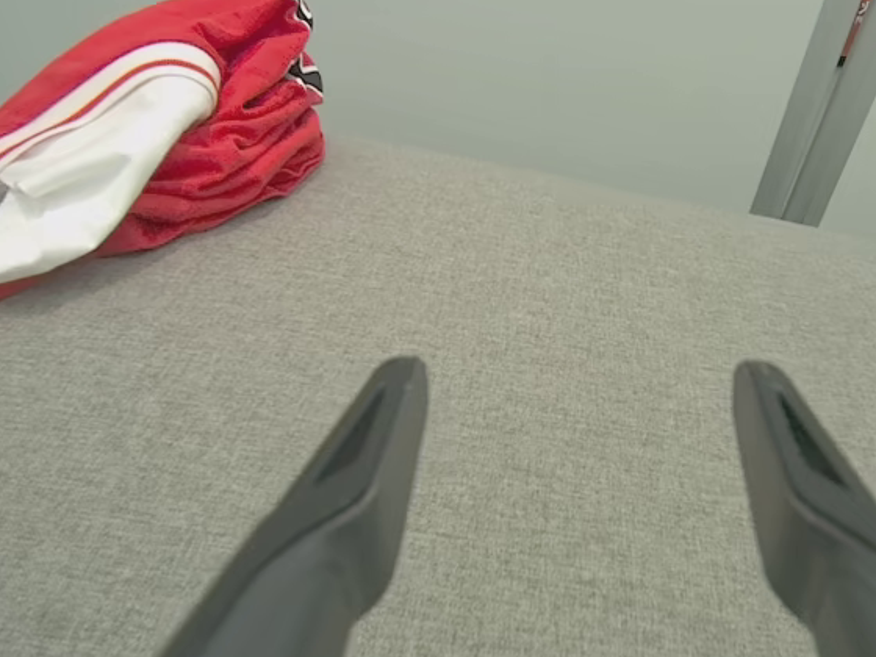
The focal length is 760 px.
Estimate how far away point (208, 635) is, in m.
0.06
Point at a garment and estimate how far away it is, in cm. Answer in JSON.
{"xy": [157, 135], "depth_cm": 28.7}
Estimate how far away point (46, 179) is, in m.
0.27
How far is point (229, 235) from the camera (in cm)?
32.6
